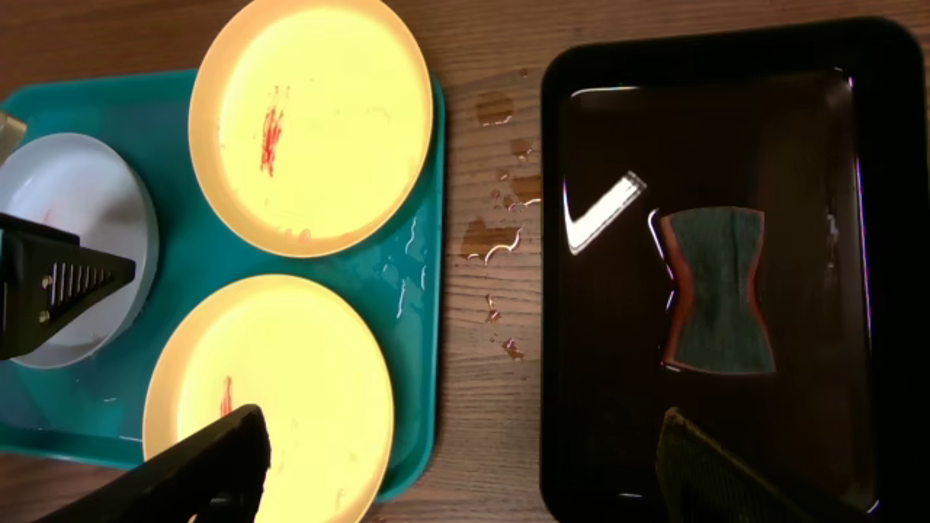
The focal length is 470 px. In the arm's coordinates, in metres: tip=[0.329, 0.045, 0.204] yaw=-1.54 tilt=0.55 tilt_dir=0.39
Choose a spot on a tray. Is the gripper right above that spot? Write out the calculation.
Tray: pixel (73, 406)
Where the gripper would land: (531, 340)
Error right in the image ≈ -0.370 m
Error up in the image ≈ -0.065 m
Image right, in the arm's axes = (cos(yaw), sin(yaw)) = (cos(-1.54), sin(-1.54)) = (0.031, -1.000)
Image up, in the arm's axes = (-sin(yaw), cos(yaw)) = (1.000, 0.031)
Move = error right × image right + error up × image up = -0.370 × (0.031, -1.000) + (-0.065) × (1.000, 0.031) = (-0.076, 0.368) m
Goal = tip + move = (0.329, 0.045) + (-0.076, 0.368) = (0.253, 0.413) m
Distance to move = √((-0.076)² + 0.368²) = 0.376 m
Lined up (within 0.02 m)? 0.376 ≥ 0.02, so no
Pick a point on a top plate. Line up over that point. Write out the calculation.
Top plate: pixel (311, 124)
Where the gripper would land: (531, 340)
Error right in the image ≈ -0.156 m
Error up in the image ≈ 0.151 m
Image right, in the arm's axes = (cos(yaw), sin(yaw)) = (cos(-1.54), sin(-1.54)) = (0.031, -1.000)
Image up, in the arm's axes = (-sin(yaw), cos(yaw)) = (1.000, 0.031)
Move = error right × image right + error up × image up = -0.156 × (0.031, -1.000) + 0.151 × (1.000, 0.031) = (0.146, 0.161) m
Goal = tip + move = (0.329, 0.045) + (0.146, 0.161) = (0.475, 0.206) m
Distance to move = √(0.146² + 0.161²) = 0.217 m
Already lined up (within 0.02 m)? 0.217 ≥ 0.02, so no
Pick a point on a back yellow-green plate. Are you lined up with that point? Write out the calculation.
Back yellow-green plate: pixel (272, 347)
Where the gripper would land: (531, 340)
Error right in the image ≈ -0.181 m
Error up in the image ≈ -0.010 m
Image right, in the arm's axes = (cos(yaw), sin(yaw)) = (cos(-1.54), sin(-1.54)) = (0.031, -1.000)
Image up, in the arm's axes = (-sin(yaw), cos(yaw)) = (1.000, 0.031)
Move = error right × image right + error up × image up = -0.181 × (0.031, -1.000) + (-0.010) × (1.000, 0.031) = (-0.016, 0.181) m
Goal = tip + move = (0.329, 0.045) + (-0.016, 0.181) = (0.313, 0.226) m
Distance to move = √((-0.016)² + 0.181²) = 0.182 m
Lined up (within 0.02 m)? 0.182 ≥ 0.02, so no
